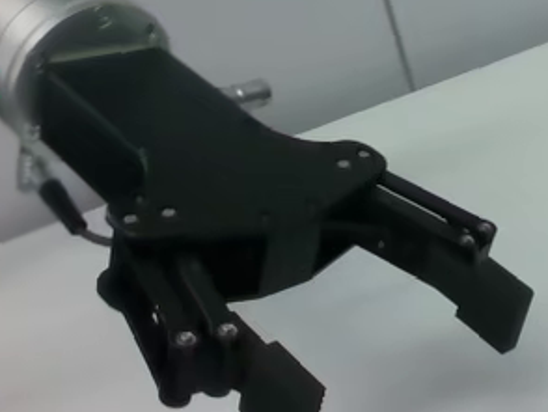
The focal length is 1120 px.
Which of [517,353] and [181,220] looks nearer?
[181,220]

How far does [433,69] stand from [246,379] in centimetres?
49.2

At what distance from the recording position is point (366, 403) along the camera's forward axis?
1.497 feet

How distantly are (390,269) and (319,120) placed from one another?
0.760ft

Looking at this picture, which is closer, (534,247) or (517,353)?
(517,353)

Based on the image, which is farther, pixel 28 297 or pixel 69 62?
pixel 28 297

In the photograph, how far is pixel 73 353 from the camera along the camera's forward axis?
0.572 meters

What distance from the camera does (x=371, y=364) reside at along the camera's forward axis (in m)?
0.478

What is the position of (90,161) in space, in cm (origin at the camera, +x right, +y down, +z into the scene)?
(-5.6, -1.4, 35.6)

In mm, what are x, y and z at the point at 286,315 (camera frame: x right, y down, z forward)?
(6, 52, 536)

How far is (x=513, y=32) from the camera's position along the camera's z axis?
0.756 meters

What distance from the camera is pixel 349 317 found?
1.694 feet

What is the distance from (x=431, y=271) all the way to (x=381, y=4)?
40.0 cm

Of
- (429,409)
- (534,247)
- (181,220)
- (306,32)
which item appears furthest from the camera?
(306,32)

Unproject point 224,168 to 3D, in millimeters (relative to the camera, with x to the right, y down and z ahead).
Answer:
(-15, -11, 339)

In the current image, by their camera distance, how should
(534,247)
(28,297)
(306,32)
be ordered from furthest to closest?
1. (306,32)
2. (28,297)
3. (534,247)

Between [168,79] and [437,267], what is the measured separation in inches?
4.21

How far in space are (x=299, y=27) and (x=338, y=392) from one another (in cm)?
32.0

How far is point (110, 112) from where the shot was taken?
1.150ft

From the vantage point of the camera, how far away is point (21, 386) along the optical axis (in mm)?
560

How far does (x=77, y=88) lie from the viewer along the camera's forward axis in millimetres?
360

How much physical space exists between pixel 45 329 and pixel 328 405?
198 millimetres

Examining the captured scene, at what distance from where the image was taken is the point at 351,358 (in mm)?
488
